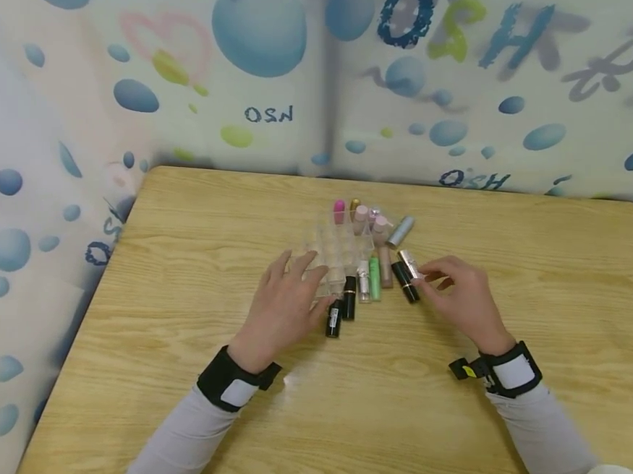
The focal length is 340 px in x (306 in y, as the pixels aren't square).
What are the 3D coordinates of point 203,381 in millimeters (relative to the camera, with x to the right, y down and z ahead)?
(-128, 183, 394)

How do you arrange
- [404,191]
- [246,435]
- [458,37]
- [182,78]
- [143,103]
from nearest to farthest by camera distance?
[458,37]
[246,435]
[182,78]
[143,103]
[404,191]

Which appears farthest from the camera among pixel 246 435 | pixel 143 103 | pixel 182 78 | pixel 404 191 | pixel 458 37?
pixel 404 191

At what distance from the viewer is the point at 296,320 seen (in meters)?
0.42

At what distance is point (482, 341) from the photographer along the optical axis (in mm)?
428

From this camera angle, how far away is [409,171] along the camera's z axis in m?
0.67

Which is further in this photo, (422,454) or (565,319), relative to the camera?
(565,319)

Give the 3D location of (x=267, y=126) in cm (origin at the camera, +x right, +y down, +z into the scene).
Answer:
(-8.4, -20.9, 59.0)

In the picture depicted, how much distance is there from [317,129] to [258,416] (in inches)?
19.95

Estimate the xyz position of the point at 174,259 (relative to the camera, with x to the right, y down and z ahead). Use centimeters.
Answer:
(-24.6, 4.4, 60.5)

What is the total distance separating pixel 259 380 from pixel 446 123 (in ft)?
1.63

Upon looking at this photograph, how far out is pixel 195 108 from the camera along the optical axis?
570 millimetres

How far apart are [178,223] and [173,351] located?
252mm

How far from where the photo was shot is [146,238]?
2.050ft

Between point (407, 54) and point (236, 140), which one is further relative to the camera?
point (236, 140)

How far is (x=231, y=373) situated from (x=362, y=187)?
45.5 cm

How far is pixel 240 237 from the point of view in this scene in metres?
0.63

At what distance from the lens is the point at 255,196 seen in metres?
0.67

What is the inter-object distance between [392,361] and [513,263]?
0.994ft

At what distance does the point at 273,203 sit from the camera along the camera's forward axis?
0.66 m

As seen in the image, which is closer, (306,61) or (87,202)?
(306,61)

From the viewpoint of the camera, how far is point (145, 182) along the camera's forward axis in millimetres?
681

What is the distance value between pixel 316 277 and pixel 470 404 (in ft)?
0.99
